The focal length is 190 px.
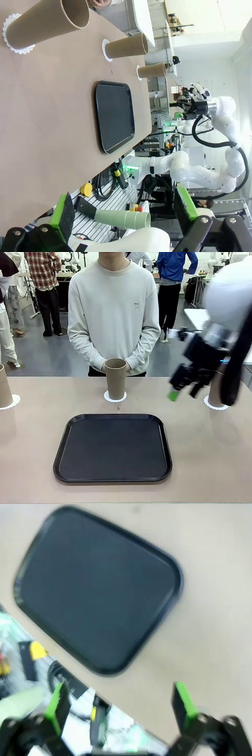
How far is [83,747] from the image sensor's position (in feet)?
2.023

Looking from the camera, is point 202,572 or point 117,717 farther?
point 117,717

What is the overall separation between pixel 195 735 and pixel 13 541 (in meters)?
0.541

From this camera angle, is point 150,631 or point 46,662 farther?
point 46,662

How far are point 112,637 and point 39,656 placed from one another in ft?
1.168

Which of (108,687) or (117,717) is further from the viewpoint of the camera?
(117,717)

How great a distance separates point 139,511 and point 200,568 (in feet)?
0.502

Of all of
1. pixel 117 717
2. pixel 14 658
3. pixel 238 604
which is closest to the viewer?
pixel 238 604

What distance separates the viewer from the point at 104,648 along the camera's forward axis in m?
0.365

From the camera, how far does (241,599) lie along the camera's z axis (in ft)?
0.923

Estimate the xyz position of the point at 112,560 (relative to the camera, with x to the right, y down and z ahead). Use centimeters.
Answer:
(-2.3, -12.8, 33.3)

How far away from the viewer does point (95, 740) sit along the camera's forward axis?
0.541 m

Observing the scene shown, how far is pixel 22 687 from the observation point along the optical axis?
0.661 m

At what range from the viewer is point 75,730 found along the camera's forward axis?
2.009ft

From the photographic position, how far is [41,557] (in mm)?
376

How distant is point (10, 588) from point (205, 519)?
47.0cm

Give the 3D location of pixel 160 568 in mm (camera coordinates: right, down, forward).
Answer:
(59, -104, 310)

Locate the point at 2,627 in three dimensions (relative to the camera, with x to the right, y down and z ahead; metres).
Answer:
(-0.479, -0.012, 0.628)

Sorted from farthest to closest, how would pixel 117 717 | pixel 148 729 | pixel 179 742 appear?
pixel 117 717 → pixel 148 729 → pixel 179 742

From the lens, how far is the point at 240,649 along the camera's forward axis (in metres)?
0.293

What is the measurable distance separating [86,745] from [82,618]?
51.9 cm

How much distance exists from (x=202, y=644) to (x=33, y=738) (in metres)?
0.296

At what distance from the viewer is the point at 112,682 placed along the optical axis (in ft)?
1.225
